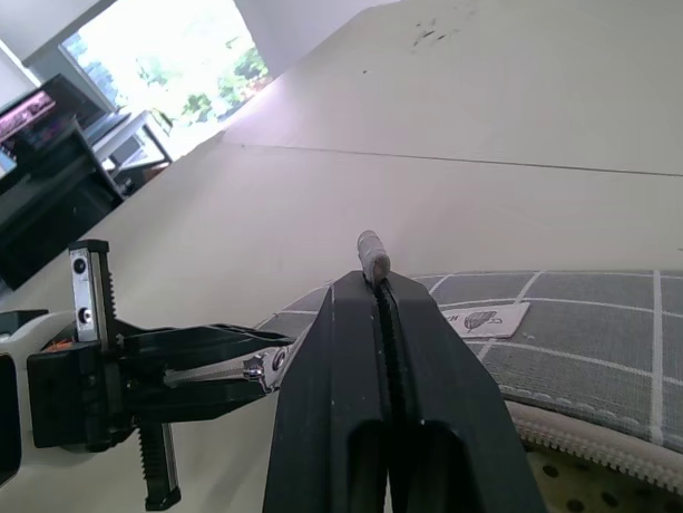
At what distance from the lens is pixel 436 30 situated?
51.0 centimetres

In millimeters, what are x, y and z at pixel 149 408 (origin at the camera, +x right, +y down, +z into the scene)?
(-70, 56, 159)

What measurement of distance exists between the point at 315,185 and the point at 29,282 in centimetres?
44.2

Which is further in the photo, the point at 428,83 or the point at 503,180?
the point at 428,83

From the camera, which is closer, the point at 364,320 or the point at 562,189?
the point at 364,320

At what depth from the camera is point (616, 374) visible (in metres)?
0.109

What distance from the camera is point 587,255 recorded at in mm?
198

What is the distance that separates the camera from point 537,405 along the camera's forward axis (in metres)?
0.103

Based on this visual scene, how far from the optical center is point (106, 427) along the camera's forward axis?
0.499ft

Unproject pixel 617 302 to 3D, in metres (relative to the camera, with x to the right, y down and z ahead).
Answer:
(0.090, 0.015, 0.144)

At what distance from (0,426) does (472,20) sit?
527mm

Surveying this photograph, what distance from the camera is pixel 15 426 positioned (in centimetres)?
14.9

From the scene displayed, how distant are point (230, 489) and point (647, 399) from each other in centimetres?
16.5

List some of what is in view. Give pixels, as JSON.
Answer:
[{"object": "pouch", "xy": [583, 320]}]

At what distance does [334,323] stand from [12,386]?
0.471 ft

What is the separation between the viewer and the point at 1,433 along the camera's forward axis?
0.146m

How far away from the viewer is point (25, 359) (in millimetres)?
156

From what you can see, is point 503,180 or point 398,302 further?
point 503,180
